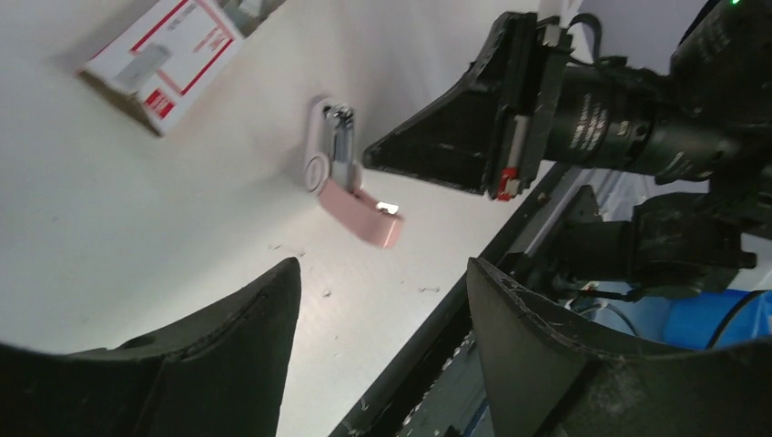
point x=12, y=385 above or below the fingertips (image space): Below.
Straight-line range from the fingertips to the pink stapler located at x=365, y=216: 5.2 cm.
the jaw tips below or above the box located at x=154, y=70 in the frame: Below.
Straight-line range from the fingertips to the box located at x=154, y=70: 13.2 cm.
